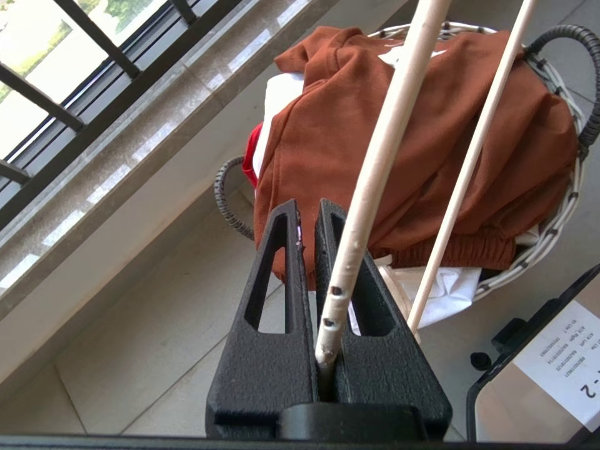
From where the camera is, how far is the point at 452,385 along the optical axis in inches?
27.95

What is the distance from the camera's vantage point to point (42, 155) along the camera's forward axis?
64.4 cm

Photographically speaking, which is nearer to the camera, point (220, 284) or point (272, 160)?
point (272, 160)

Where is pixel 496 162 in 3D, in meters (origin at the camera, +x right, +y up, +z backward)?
(0.172, 0.055, -0.371)

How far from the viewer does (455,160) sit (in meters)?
0.39

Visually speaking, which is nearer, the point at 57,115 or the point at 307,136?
the point at 307,136

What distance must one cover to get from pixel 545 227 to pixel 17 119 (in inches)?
29.10

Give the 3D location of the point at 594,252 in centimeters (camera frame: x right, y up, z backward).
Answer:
(49.6, -4.7, -72.0)

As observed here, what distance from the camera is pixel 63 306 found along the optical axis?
2.649 ft

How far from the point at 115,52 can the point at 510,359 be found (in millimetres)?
669

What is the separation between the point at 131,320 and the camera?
0.89m

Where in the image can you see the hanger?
(380, 162)

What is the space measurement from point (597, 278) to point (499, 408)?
0.607 feet

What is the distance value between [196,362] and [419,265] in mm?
574

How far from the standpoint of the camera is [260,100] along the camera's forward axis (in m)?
0.77

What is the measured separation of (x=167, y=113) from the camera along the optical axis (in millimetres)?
683

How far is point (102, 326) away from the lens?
0.90 meters

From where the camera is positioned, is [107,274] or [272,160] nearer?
[272,160]
